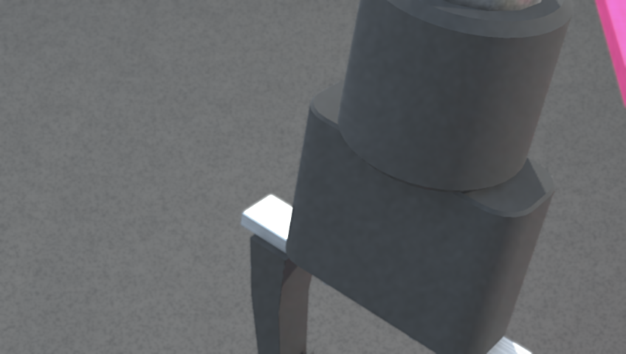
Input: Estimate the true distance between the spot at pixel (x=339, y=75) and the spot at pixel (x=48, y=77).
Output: 0.64 metres
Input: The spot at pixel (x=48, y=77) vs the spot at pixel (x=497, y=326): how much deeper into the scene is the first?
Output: 2.12 metres
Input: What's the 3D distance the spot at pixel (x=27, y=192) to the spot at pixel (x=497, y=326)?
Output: 1.92 metres
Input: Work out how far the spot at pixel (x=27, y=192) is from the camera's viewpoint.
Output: 2.17 metres
